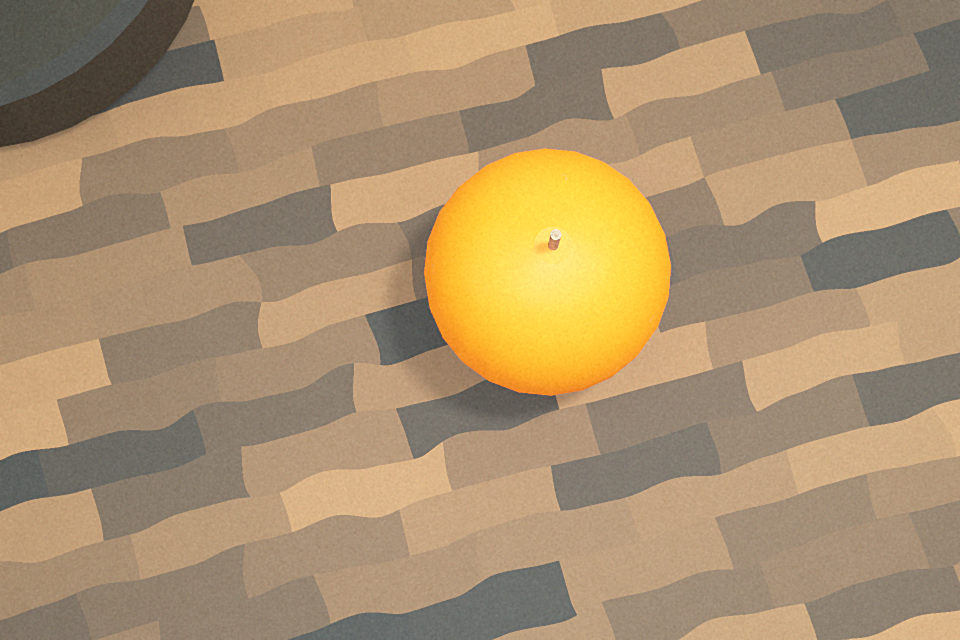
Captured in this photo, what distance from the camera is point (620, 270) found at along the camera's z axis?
289 millimetres

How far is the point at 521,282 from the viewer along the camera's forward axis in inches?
11.26

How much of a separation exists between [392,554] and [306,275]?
0.08 m

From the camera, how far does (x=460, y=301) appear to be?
294 millimetres

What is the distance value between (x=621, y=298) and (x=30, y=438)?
0.17 meters

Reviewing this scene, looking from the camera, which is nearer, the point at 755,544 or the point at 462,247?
the point at 462,247

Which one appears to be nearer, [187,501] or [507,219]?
[507,219]

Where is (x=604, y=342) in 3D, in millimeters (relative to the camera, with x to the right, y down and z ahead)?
(30, 5, 292)

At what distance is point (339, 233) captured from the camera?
34.6 cm

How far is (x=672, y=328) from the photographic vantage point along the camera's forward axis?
34.1 cm

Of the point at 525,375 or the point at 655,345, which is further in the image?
the point at 655,345

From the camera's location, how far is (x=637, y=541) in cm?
33.1

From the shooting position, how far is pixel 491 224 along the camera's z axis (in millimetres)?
290

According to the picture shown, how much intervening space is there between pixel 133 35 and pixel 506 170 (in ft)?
0.37

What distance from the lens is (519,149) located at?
0.35 m

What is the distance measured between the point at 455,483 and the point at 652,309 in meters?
0.08

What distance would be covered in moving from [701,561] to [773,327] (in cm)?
6.7

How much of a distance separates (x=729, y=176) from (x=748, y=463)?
8.1 cm

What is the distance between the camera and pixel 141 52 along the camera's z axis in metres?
0.34

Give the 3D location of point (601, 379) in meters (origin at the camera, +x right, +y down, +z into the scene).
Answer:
(0.030, 0.015, 0.306)

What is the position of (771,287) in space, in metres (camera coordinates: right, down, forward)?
(0.081, -0.009, 0.343)
